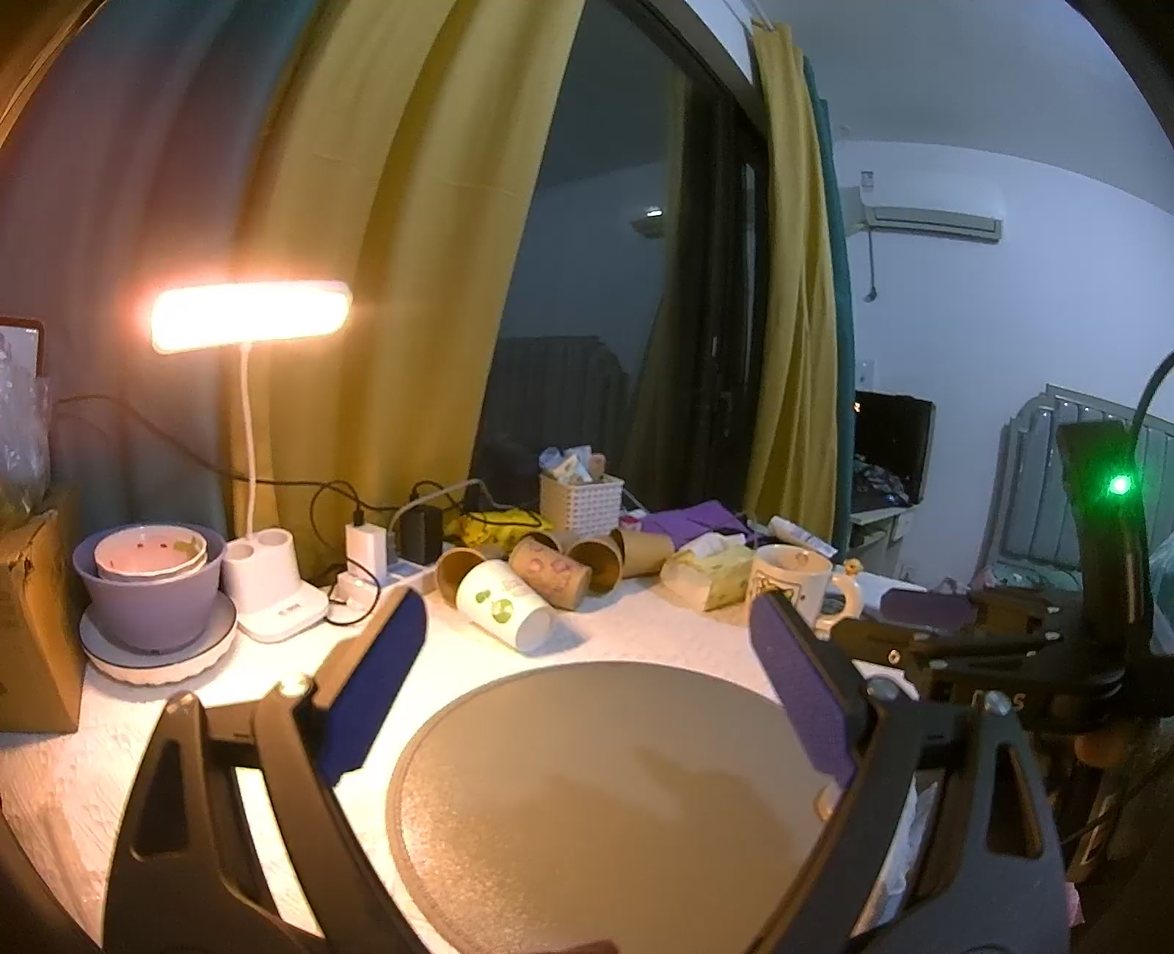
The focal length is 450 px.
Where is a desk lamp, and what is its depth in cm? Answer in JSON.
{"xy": [266, 588], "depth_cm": 35.9}
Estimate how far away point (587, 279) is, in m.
1.022
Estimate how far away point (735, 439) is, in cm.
124.4
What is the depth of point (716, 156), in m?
1.129
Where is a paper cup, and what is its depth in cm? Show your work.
Position in the image: (495, 597)
Opposite edges: (467, 573), (544, 641)
Size in the image = sqrt((544 - 467)**2 + (641 - 573)**2) = 103 px
Physical size ~ 10.1 cm
Depth = focal length * physical size / size in the image = 450 * 10.1 / 103 = 44.1 cm
